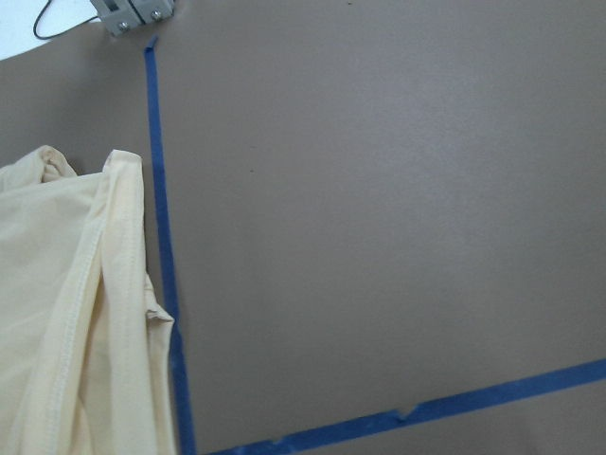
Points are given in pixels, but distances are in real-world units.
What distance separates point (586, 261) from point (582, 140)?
8.3 cm

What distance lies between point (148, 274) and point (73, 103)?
194 millimetres

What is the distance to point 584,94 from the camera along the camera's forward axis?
0.298m

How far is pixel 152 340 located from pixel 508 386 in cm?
22.0

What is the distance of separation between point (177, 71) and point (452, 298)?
29.5cm

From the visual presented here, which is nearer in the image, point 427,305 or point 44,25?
point 427,305

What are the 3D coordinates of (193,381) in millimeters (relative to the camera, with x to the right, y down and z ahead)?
(-70, 98, 278)

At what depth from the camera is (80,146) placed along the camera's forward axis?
14.85 inches

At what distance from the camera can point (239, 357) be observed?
0.907ft

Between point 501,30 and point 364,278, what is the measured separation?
0.219 meters

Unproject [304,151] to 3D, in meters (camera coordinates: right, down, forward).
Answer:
(0.000, -0.056, 0.326)

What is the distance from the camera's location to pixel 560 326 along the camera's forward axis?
0.808ft

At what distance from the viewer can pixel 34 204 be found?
0.353 m

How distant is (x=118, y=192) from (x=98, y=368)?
12.5cm

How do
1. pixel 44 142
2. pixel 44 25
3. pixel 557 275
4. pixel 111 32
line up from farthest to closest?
pixel 44 25 → pixel 111 32 → pixel 44 142 → pixel 557 275

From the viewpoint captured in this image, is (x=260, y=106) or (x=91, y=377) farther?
(x=260, y=106)

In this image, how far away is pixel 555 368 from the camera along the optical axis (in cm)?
23.9

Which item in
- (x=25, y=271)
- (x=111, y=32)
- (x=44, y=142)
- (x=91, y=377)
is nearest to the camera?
(x=91, y=377)

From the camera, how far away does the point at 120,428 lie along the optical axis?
0.860 ft

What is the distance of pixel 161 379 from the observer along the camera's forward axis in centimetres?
27.9

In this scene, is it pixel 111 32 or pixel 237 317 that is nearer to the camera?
pixel 237 317

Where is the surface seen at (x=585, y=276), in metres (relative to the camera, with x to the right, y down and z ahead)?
(0.163, 0.029, 0.254)

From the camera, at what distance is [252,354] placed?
0.903 ft
